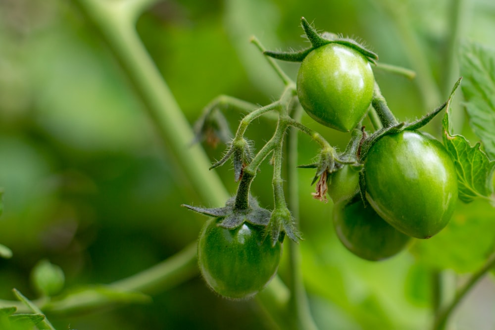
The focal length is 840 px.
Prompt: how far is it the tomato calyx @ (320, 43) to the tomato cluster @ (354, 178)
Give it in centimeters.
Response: 4

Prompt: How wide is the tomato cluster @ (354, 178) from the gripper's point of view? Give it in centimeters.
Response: 6

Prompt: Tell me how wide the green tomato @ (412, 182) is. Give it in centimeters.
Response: 2

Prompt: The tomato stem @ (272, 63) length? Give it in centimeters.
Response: 2

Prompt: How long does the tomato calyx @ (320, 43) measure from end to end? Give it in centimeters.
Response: 3

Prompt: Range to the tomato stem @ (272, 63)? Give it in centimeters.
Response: 24

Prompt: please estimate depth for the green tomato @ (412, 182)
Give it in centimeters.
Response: 21

